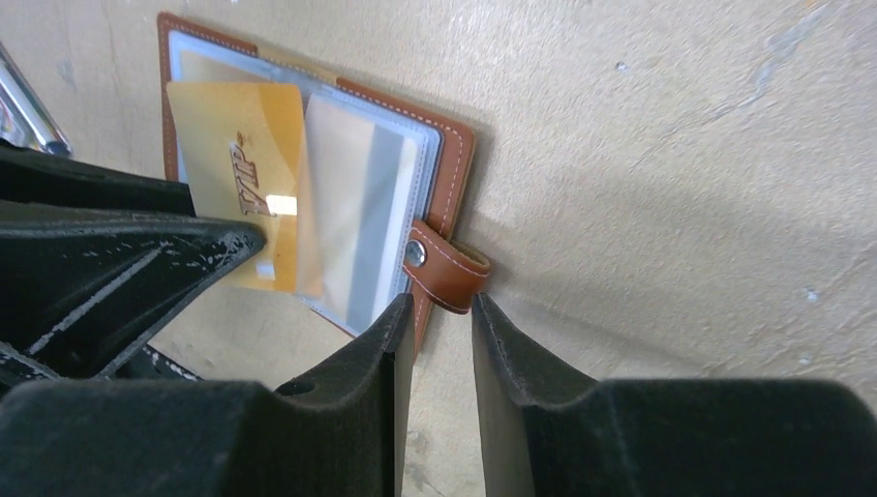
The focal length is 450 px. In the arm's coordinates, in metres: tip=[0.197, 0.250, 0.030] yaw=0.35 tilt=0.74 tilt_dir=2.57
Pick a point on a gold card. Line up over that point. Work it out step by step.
Gold card: pixel (239, 119)
Spot straight below the gripper: (450, 296)
Gap right in the picture ≈ -0.082 m
Gap up in the picture ≈ 0.056 m
Picture right, in the arm's axes = (cos(yaw), sin(yaw)) = (cos(0.35), sin(0.35)) = (0.939, 0.343)
Picture up, in the arm's axes = (-sin(yaw), cos(yaw)) = (-0.343, 0.939)
Move = gap right · picture right + gap up · picture up = -0.082 · (0.939, 0.343) + 0.056 · (-0.343, 0.939) = (-0.096, 0.024) m
Target = tip + move = (0.197, 0.250) + (-0.096, 0.024) = (0.101, 0.274) m
Length of the move = √((-0.096)² + 0.024²) = 0.099 m
Already lined up (within 0.02 m)? 0.099 ≥ 0.02, so no
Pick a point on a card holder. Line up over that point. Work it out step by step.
Card holder: pixel (385, 230)
Spot straight below the gripper: (450, 296)
Gap right in the picture ≈ -0.027 m
Gap up in the picture ≈ 0.018 m
Picture right, in the arm's axes = (cos(yaw), sin(yaw)) = (cos(0.35), sin(0.35)) = (0.939, 0.343)
Picture up, in the arm's axes = (-sin(yaw), cos(yaw)) = (-0.343, 0.939)
Move = gap right · picture right + gap up · picture up = -0.027 · (0.939, 0.343) + 0.018 · (-0.343, 0.939) = (-0.032, 0.008) m
Target = tip + move = (0.197, 0.250) + (-0.032, 0.008) = (0.165, 0.258) m
Length of the move = √((-0.032)² + 0.008²) = 0.033 m
Already lined up (within 0.02 m)? 0.033 ≥ 0.02, so no
